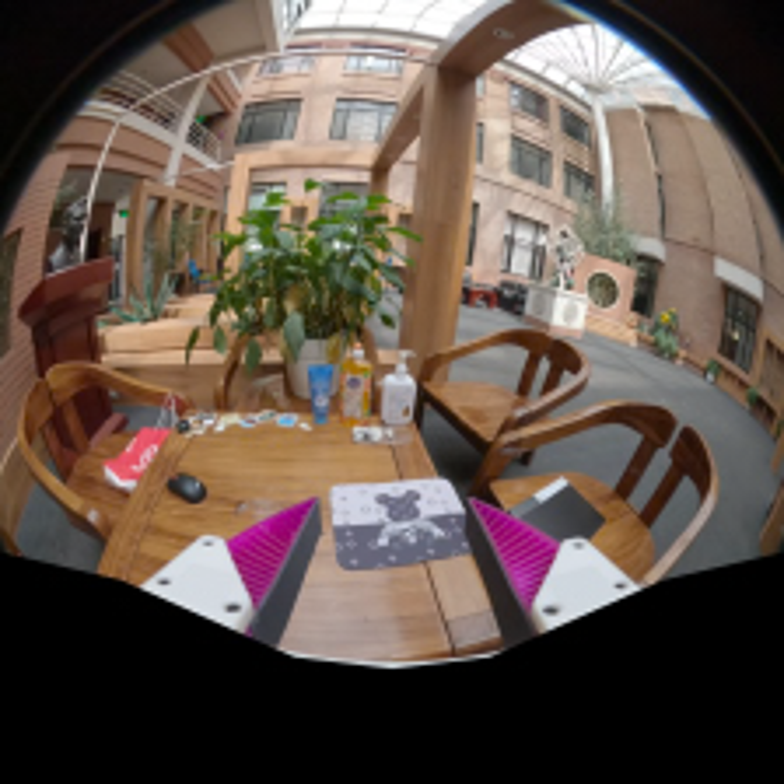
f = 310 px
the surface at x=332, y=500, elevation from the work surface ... 0.0 cm.
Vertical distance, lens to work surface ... 43.5 cm.
